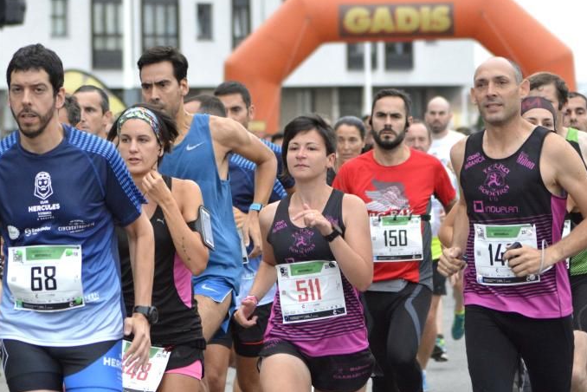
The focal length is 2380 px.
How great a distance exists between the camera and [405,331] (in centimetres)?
1363

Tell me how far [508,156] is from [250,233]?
3.37 m

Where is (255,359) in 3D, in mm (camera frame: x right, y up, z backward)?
(-226, -978, -14281)

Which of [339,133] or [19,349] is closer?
[19,349]

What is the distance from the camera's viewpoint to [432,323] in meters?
17.3

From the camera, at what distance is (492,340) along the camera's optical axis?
10560 mm

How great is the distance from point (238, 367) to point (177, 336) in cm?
373

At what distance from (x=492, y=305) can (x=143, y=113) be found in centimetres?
184

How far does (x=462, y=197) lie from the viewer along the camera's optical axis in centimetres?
1102

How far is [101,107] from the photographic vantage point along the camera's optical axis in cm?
1534

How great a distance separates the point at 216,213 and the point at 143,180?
2.26 metres

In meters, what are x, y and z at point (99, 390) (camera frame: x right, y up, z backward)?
(-0.74, -0.74, -9.12)

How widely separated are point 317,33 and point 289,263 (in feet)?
102

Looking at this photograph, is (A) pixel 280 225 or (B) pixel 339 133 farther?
(B) pixel 339 133

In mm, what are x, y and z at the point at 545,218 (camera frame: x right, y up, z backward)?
(1107, -97, -10455)

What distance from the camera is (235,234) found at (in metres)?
13.0

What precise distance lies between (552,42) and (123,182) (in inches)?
1200

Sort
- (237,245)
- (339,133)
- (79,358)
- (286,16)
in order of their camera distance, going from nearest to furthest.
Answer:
(79,358) → (237,245) → (339,133) → (286,16)

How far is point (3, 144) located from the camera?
31.1ft

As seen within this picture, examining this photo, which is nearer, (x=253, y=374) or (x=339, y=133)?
(x=253, y=374)

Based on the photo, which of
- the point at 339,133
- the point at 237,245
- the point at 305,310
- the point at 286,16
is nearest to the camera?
the point at 305,310

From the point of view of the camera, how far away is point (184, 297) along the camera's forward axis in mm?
10863

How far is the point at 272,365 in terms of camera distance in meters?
10.7
